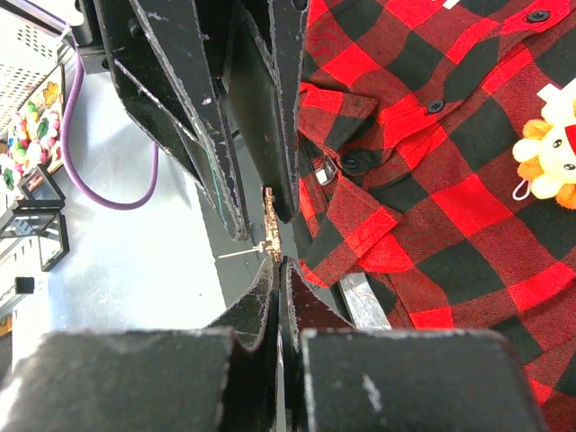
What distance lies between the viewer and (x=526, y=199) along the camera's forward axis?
22.8cm

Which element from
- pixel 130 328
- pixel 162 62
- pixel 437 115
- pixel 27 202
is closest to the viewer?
pixel 162 62

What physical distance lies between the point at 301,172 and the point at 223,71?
171 millimetres

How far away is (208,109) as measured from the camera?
0.111 metres

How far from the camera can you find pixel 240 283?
348 millimetres

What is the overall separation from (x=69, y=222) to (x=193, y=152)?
1.714 feet

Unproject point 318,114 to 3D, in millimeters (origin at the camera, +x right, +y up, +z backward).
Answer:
(27, 86, -297)

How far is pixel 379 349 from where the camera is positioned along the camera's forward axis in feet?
0.109

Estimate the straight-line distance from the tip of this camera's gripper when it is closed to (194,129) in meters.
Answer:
0.065

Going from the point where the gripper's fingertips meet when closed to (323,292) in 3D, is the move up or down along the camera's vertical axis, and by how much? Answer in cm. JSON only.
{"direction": "down", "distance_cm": 4.3}

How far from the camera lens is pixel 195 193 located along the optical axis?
406 millimetres

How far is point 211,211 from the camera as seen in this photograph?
38.7 centimetres

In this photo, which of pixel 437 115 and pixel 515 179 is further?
pixel 437 115

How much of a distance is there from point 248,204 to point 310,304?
0.272 meters

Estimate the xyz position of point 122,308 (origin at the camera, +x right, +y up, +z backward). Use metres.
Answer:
(-0.207, -0.116, -0.443)

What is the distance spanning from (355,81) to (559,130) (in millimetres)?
148

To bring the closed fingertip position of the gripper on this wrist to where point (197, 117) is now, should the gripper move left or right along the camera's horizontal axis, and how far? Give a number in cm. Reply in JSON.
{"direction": "left", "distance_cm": 2.6}

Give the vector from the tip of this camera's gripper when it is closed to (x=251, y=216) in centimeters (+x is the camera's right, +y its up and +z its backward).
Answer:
(-3.3, 2.1, -20.7)

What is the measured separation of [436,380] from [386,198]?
244 mm

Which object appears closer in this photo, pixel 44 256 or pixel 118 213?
pixel 118 213

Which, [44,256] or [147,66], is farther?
[44,256]

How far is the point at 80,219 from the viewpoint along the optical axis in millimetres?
535

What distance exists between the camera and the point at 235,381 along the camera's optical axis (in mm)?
39

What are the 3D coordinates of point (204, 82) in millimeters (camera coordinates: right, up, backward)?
(-25, 41, -108)

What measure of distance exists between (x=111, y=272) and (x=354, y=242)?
357mm

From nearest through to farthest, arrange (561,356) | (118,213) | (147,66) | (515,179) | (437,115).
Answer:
(147,66)
(561,356)
(515,179)
(437,115)
(118,213)

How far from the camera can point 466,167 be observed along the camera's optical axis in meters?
0.249
